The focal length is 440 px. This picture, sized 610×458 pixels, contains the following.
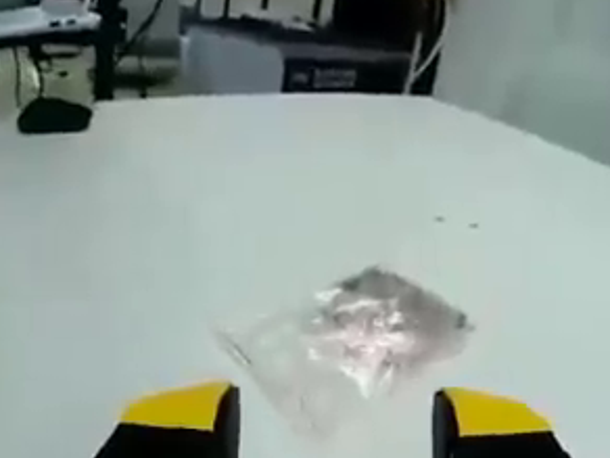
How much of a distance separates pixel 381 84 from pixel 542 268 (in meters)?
2.33

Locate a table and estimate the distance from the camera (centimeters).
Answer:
[47, 295], 22.4 centimeters

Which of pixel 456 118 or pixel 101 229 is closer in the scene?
pixel 101 229

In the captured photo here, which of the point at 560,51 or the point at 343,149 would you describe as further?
the point at 560,51

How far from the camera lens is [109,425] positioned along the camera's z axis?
164mm

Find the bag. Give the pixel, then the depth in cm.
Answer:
(349, 344), 23.7 cm

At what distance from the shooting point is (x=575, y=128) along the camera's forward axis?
2.00 m

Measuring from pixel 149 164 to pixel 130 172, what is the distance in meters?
0.03

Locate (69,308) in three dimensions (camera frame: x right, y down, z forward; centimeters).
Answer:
(-13.1, 4.7, 22.1)

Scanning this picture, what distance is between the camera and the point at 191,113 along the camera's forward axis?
590 millimetres

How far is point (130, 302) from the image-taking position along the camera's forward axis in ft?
0.78

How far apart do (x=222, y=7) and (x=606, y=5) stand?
422.1cm

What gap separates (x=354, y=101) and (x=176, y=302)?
0.67m

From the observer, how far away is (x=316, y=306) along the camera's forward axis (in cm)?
26.5

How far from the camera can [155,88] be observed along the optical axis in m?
2.88

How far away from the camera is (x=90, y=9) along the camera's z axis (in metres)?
0.47

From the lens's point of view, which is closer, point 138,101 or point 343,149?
point 343,149

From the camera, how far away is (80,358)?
0.629 ft

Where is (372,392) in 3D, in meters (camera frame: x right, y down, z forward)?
(0.033, 0.081, 0.207)
